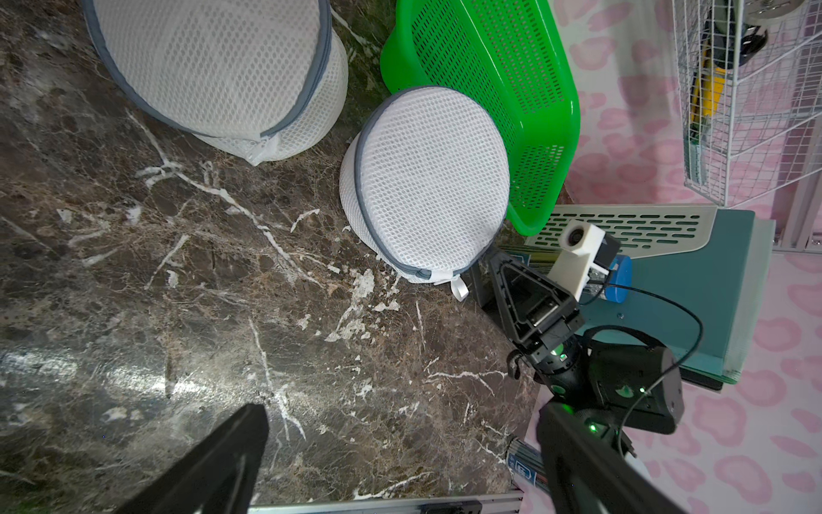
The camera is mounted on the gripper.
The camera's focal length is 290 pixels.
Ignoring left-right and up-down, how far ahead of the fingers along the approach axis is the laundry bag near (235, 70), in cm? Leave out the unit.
16.4
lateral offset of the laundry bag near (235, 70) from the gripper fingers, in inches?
left by 4.4
